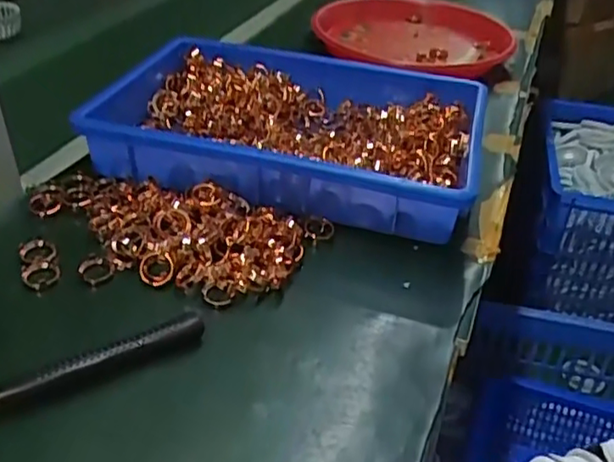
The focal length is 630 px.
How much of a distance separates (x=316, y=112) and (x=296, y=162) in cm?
18.4

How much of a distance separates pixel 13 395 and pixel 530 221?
1.18 m

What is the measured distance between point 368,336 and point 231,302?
10.5cm

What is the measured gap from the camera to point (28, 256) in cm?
49.9

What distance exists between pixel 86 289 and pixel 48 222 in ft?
0.30

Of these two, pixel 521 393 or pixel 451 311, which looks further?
pixel 521 393

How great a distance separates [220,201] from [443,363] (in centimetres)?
22.3

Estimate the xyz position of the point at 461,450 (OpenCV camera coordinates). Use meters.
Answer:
(0.233, 0.330, 0.948)

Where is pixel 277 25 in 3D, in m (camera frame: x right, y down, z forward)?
(-0.037, -0.262, 0.803)

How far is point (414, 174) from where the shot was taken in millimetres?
581

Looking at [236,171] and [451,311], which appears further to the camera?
[236,171]

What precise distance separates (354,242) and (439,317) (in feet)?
0.34

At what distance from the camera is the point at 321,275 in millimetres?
509

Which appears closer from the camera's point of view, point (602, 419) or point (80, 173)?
point (80, 173)

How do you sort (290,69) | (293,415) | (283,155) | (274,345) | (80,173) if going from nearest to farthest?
(293,415) < (274,345) < (283,155) < (80,173) < (290,69)

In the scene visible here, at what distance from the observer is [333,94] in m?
0.75

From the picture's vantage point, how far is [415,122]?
2.127 feet

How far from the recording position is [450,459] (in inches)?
36.68

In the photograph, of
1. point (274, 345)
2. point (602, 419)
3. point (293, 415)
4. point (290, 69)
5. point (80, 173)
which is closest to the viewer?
point (293, 415)

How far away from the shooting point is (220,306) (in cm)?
46.8

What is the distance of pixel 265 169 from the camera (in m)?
0.54

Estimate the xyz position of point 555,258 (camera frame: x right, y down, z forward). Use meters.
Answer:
(0.546, 0.060, 1.382)

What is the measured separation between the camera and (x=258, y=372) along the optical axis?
426mm
